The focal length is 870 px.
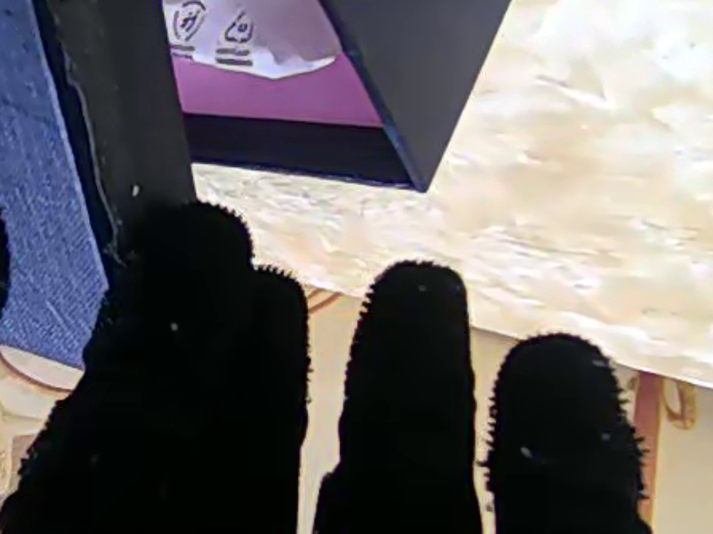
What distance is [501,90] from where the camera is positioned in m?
0.291

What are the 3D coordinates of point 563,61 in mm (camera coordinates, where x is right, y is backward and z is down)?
(55, -270, -58)

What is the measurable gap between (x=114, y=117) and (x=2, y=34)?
0.021 metres

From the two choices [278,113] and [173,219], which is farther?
[278,113]

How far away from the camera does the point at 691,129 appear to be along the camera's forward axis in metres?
0.277

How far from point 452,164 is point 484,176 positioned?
0.039 ft

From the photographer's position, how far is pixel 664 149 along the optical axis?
290 mm

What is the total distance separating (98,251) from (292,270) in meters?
0.347

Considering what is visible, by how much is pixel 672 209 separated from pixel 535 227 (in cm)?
5.3

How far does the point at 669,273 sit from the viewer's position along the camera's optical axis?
0.349m

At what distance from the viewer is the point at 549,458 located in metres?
0.138

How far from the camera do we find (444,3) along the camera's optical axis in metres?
0.198

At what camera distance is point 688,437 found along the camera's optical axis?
0.440 metres

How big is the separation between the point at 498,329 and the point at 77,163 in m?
0.341

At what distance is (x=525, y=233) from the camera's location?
0.362 m

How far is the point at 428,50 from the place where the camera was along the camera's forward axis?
7.70 inches

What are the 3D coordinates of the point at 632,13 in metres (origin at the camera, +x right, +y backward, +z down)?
(0.066, -0.246, -0.064)

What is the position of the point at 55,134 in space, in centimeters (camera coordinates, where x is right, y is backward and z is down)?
(-4.4, -12.3, -2.0)
